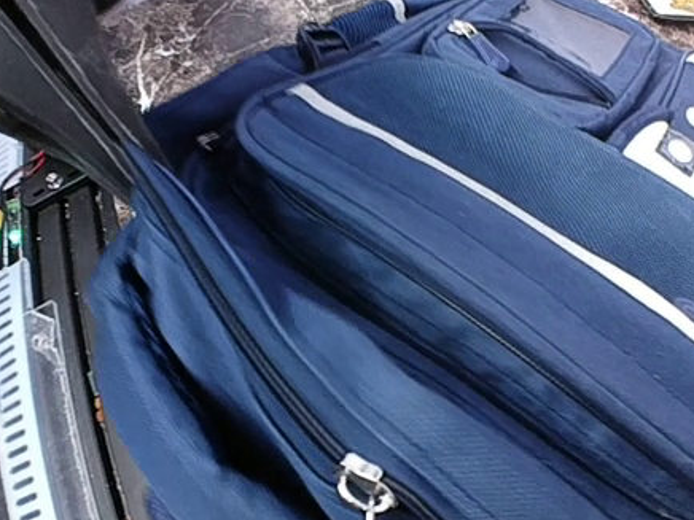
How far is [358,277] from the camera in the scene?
16.5 centimetres

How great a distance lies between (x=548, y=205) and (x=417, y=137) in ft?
0.197

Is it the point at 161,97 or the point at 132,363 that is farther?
the point at 161,97

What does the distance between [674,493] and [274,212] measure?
0.153m

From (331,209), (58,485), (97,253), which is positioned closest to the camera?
(331,209)

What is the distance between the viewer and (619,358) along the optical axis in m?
0.138

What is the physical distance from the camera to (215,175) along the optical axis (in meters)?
0.201

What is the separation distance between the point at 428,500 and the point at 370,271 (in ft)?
0.275

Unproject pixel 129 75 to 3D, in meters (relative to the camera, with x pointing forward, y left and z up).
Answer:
(0.468, 0.204, 0.175)

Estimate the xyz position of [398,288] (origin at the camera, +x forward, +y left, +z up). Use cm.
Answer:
(15.8, -1.5, -0.8)

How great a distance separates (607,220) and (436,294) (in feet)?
0.276

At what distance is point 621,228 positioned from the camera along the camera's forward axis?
7.28 inches

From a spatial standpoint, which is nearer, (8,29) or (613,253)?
(8,29)

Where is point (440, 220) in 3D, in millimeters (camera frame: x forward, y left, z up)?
(169, -29, 13)

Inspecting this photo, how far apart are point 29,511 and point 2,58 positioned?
0.915 ft

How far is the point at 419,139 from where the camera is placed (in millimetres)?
218

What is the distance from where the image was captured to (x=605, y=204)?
0.630 feet

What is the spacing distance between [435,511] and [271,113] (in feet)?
0.550

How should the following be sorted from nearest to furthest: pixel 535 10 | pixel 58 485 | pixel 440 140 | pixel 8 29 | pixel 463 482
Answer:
pixel 463 482
pixel 8 29
pixel 440 140
pixel 58 485
pixel 535 10

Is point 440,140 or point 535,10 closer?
point 440,140

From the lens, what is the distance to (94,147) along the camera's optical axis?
0.132 m

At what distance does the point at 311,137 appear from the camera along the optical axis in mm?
200

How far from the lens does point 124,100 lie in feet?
0.441
